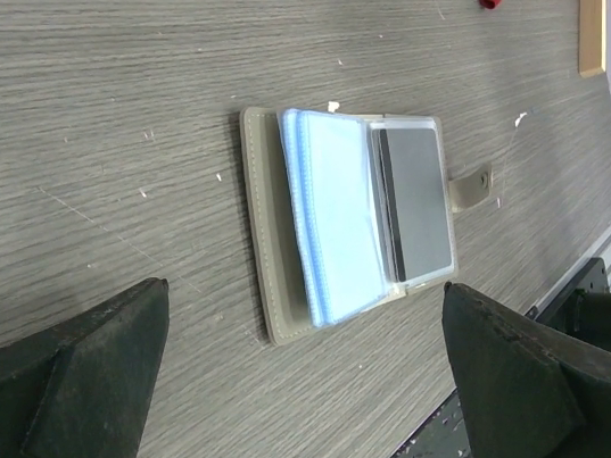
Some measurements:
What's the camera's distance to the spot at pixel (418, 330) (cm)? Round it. Approx. 29 cm.
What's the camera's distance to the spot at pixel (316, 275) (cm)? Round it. Approx. 21 cm.
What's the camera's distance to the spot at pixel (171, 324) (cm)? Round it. Approx. 19 cm.
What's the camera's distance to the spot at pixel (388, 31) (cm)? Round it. Approx. 30 cm.
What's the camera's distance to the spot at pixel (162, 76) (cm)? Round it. Approx. 19 cm.
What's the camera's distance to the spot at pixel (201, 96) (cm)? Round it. Approx. 20 cm.
